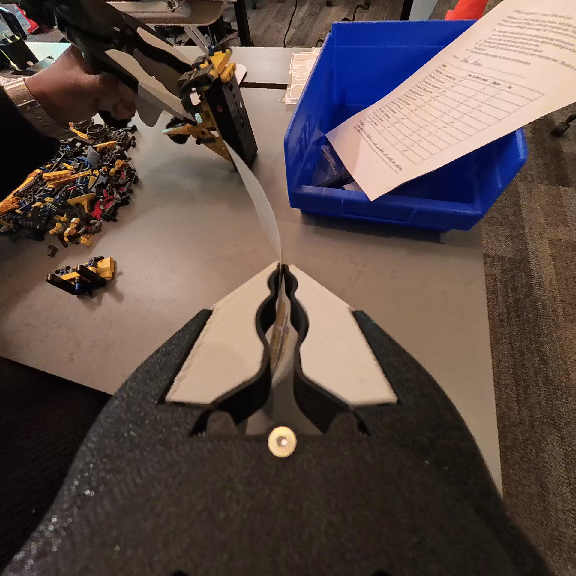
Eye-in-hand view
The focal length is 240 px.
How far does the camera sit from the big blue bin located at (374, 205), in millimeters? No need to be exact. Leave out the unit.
267
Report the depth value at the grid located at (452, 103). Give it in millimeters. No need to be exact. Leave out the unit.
283
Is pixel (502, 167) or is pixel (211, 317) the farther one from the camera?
pixel (502, 167)
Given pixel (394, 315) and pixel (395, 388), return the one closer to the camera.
pixel (395, 388)
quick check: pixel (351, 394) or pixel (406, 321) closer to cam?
pixel (351, 394)
